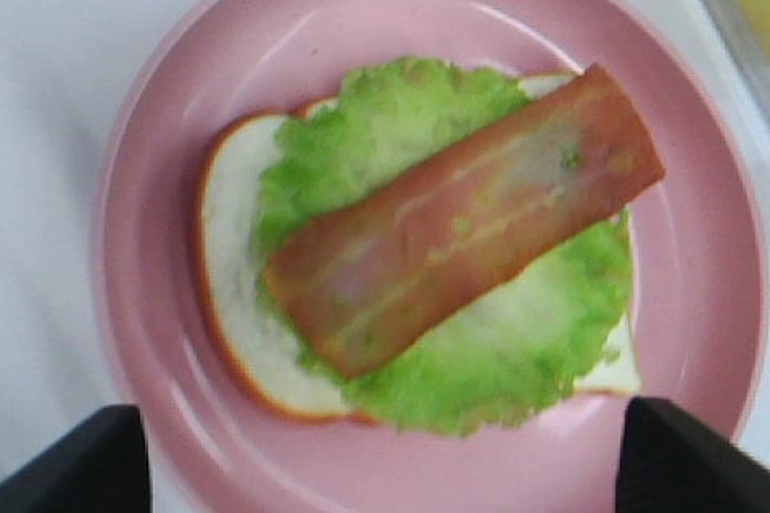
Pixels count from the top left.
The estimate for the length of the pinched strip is 12 centimetres.
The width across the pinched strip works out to 4 centimetres.
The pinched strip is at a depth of 22 centimetres.
